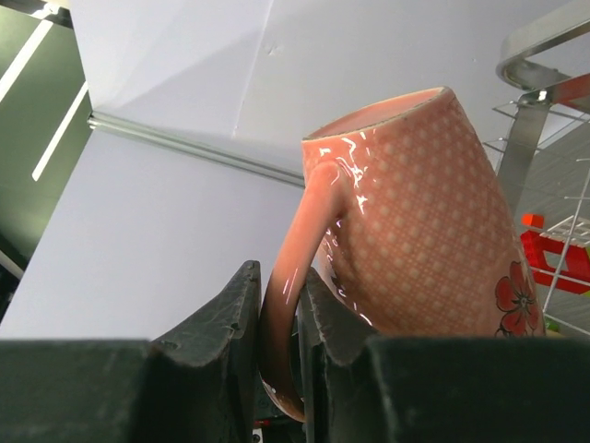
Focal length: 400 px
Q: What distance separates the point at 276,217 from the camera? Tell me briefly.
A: Approximately 100.8 centimeters.
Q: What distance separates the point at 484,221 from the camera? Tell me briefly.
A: Approximately 12.2 centimeters.
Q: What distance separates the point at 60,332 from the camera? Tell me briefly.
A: Approximately 74.7 centimeters.
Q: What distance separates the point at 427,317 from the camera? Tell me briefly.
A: Approximately 12.6 centimeters.
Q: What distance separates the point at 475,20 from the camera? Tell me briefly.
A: Approximately 61.7 centimeters.
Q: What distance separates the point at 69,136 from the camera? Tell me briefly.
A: Approximately 162.7 centimeters.
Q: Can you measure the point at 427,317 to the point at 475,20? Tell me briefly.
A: Roughly 64.2 centimeters in a straight line.
